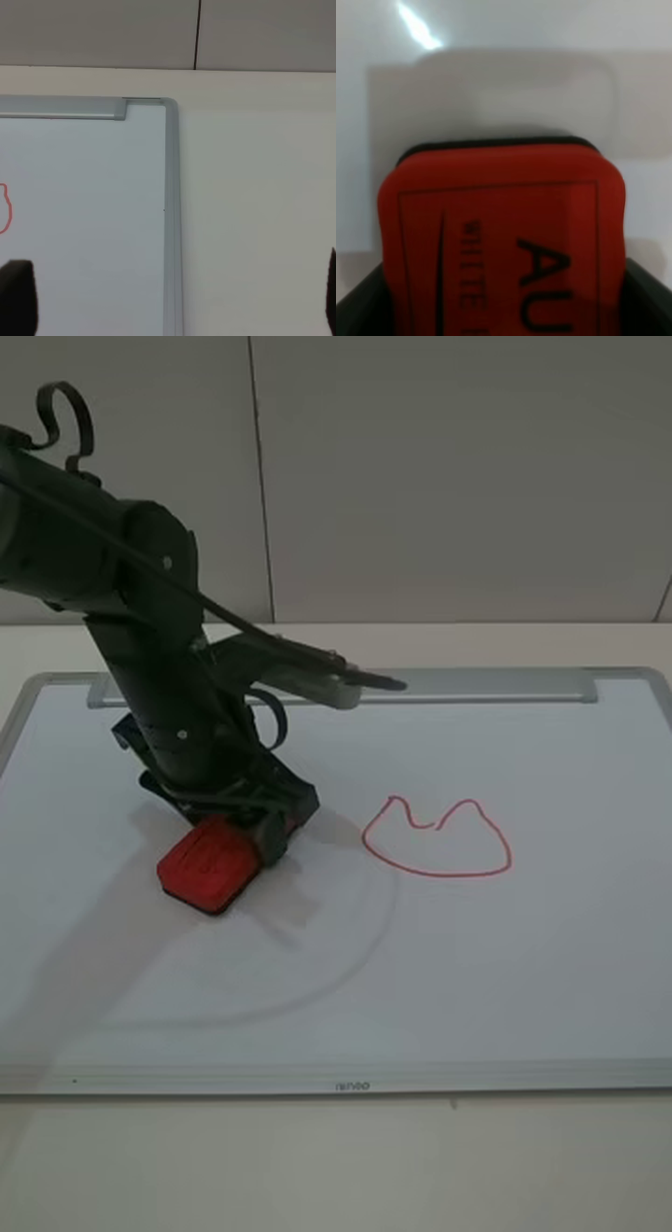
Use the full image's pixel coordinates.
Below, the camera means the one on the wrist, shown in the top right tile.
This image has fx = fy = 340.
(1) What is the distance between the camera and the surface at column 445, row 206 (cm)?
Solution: Around 7.8 centimeters
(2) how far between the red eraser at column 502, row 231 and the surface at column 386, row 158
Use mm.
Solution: Around 44 millimeters
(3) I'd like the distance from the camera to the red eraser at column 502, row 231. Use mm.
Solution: Around 79 millimeters
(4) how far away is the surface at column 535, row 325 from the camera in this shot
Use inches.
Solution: Around 3.3 inches
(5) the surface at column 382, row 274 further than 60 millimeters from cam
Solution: Yes
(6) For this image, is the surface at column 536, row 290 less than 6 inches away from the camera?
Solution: Yes
